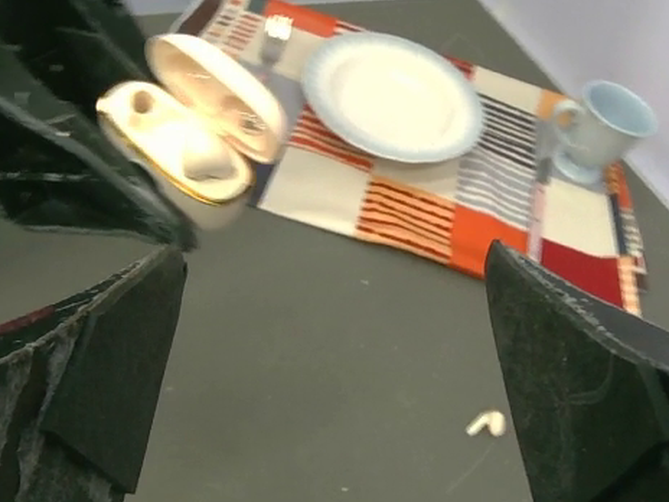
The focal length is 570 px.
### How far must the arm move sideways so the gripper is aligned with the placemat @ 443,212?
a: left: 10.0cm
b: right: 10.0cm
b

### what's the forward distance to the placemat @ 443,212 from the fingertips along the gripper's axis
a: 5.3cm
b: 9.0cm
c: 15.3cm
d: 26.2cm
d

